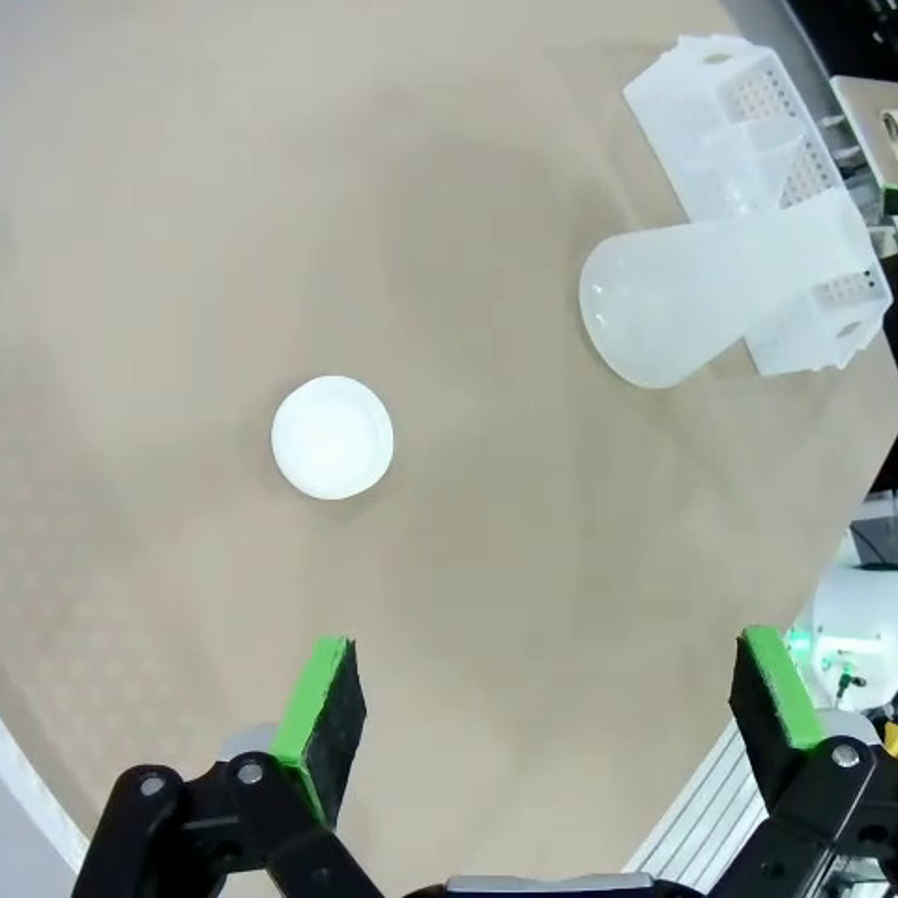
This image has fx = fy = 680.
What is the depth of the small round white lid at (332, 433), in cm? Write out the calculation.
Real size ≈ 5.3 cm
Opposite edges: (332, 376), (332, 498)
Size in pixels = 498 - 376 = 122 px
Distance = focal length * real size / size in pixels = 680 * 5.3 / 122 = 29.5 cm
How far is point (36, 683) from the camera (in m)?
0.185
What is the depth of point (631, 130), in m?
0.488
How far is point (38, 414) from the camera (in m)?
0.202
